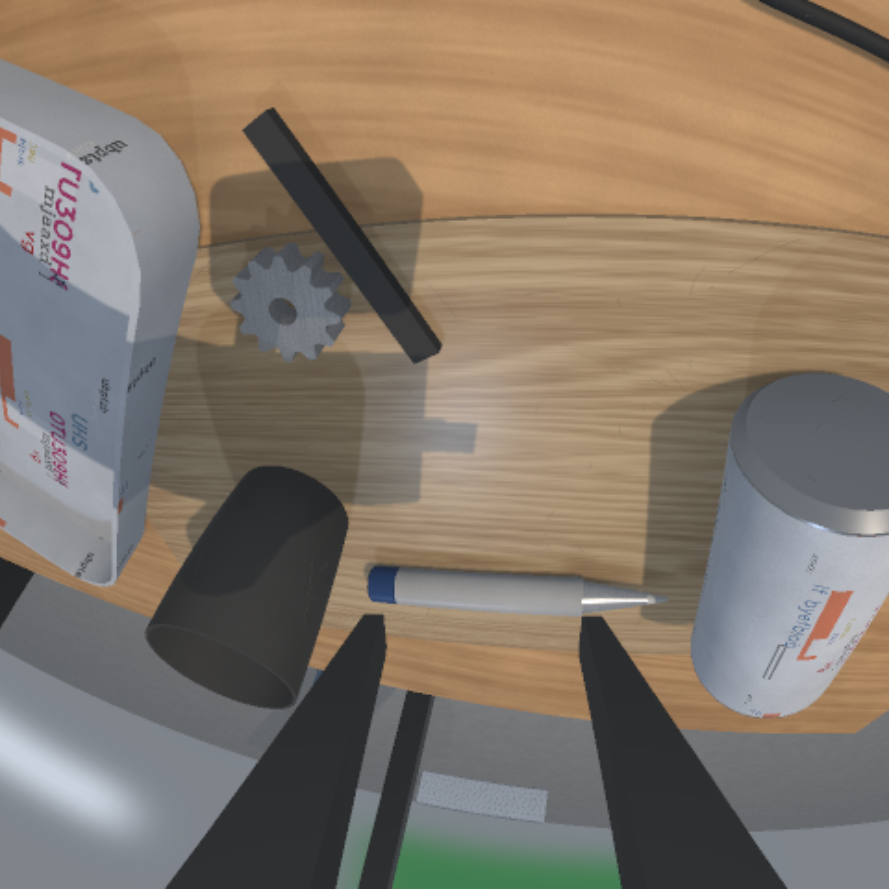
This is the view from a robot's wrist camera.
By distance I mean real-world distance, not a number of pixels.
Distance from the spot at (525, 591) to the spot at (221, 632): 12.7 cm
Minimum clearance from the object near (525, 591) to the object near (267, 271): 11.6 cm
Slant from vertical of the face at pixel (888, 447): 0°
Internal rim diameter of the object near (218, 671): 6.0 cm
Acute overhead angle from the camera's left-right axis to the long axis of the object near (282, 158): 57°
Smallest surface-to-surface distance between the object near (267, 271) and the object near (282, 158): 0.5 cm
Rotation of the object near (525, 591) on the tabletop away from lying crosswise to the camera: 9°
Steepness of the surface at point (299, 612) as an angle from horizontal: 88°
